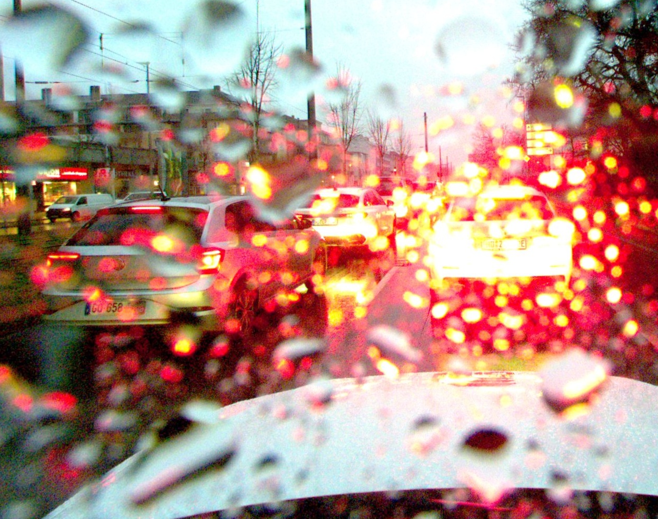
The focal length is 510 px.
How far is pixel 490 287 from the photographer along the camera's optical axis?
575 cm

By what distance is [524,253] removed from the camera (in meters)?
5.65

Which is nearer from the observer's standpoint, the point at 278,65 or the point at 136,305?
the point at 136,305

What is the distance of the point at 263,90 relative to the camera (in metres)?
15.0

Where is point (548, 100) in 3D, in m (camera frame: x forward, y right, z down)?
(27.74, 12.93, -9.26)

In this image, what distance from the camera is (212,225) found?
17.1ft

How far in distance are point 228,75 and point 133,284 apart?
11197 millimetres

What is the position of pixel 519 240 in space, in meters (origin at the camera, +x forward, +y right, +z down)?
(5.68, 2.20, -0.18)

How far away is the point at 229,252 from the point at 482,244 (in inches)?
106

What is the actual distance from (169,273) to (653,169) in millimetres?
16283

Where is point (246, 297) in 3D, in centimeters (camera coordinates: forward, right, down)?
(551, -74, 34)

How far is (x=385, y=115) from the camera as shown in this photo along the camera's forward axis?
1329 inches

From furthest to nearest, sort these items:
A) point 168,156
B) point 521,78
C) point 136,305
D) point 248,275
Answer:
point 168,156, point 521,78, point 248,275, point 136,305

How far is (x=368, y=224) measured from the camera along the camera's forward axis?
11.1m

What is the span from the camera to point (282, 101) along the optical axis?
14.8m

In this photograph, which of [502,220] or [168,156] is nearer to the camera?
[502,220]

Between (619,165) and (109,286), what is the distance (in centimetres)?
1815

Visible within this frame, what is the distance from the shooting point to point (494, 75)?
32.3 metres

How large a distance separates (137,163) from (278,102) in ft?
169

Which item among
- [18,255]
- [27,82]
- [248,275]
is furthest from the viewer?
[27,82]

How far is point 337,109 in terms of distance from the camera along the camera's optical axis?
24184 mm

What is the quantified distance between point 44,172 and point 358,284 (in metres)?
49.9

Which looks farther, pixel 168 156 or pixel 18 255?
pixel 168 156
